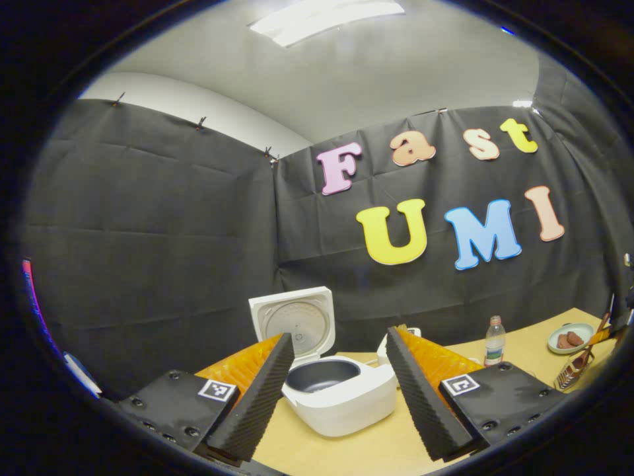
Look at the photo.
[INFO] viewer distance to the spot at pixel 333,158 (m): 1.24
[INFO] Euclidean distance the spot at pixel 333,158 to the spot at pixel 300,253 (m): 0.70
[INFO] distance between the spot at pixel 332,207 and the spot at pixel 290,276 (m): 0.52
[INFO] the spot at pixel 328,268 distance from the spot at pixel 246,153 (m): 1.06
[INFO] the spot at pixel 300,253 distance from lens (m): 1.24
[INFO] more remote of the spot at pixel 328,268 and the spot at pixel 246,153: spot at pixel 246,153
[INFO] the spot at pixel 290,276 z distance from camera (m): 1.24
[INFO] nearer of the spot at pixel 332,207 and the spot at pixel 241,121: spot at pixel 332,207
